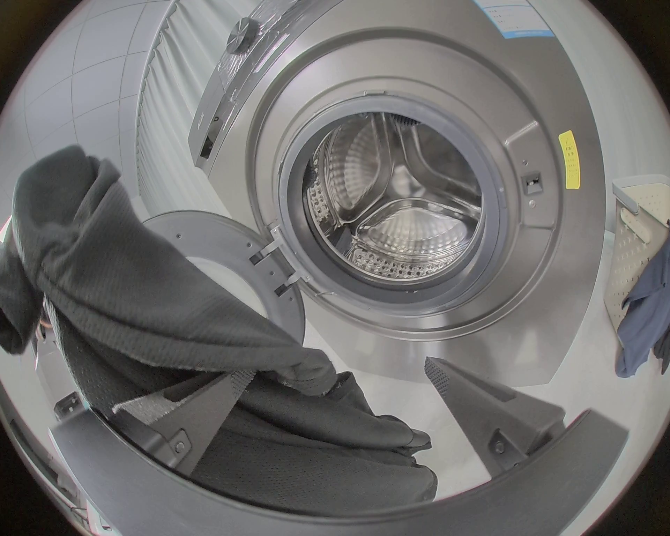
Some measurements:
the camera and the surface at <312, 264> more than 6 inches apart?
Yes
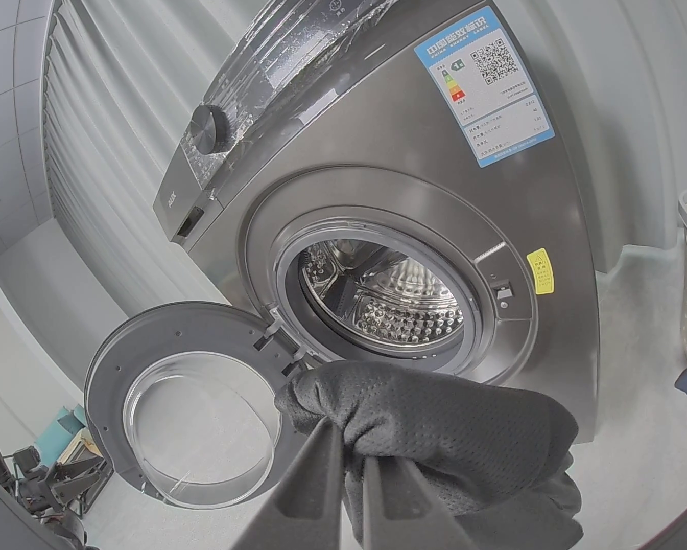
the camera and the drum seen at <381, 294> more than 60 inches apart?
No
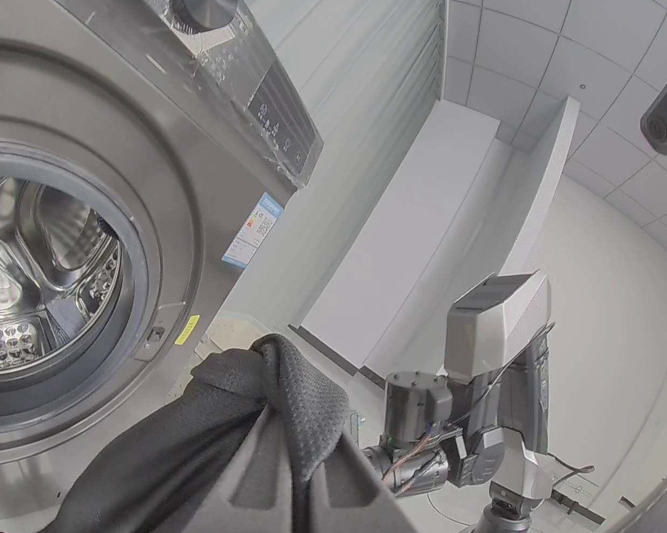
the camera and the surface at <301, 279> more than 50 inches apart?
Yes
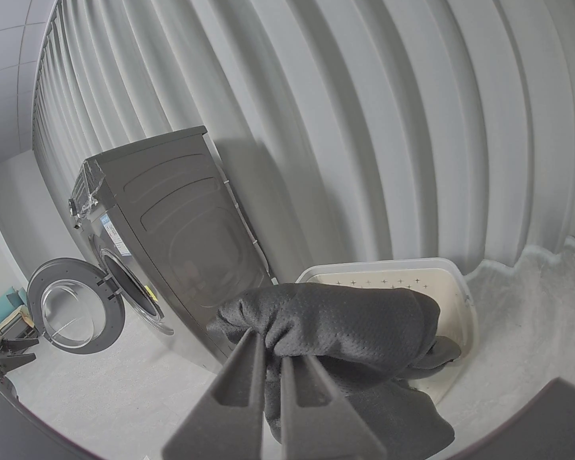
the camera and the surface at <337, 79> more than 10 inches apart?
Yes
